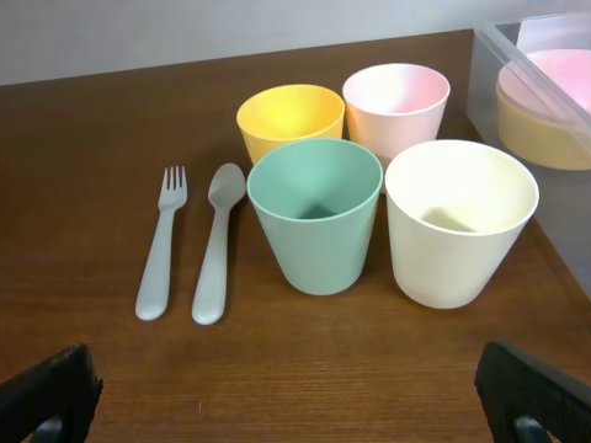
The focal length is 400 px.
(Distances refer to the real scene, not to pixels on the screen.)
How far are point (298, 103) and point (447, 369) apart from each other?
215 mm

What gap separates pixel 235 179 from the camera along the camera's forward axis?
36.4 centimetres

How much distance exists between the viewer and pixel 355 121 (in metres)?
0.285

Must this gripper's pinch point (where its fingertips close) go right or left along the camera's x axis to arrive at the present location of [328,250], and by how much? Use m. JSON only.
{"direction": "right", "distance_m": 0.020}

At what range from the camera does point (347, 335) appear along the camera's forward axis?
251 mm

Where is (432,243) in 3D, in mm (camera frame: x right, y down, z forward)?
(69, 11, 201)

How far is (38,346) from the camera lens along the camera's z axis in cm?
27.0

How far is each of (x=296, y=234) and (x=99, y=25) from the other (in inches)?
20.60

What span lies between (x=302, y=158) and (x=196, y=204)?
136mm

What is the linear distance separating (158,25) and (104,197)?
309 millimetres

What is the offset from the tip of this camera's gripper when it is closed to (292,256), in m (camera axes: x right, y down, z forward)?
(0.000, -0.013, 0.142)

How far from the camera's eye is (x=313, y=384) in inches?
9.10

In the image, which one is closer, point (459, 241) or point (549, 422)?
point (549, 422)

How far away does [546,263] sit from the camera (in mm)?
270

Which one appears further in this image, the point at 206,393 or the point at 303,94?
the point at 303,94

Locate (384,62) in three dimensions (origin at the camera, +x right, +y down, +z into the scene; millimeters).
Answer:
(115, -205, 514)

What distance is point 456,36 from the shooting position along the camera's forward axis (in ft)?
1.780

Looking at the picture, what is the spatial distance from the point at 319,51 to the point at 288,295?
0.408 m

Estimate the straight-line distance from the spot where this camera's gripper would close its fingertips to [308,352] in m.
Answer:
0.157

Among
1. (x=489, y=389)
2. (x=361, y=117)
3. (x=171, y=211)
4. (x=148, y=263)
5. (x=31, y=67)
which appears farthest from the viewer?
(x=31, y=67)

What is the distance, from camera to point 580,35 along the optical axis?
35.4 centimetres

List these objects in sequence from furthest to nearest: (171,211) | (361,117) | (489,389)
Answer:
(171,211), (361,117), (489,389)

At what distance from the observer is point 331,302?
0.269 metres

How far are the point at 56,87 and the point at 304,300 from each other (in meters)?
0.539

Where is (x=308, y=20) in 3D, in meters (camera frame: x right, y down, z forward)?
(0.018, -0.279, 0.552)

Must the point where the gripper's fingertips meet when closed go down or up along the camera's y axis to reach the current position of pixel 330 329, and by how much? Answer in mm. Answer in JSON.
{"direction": "down", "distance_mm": 35}
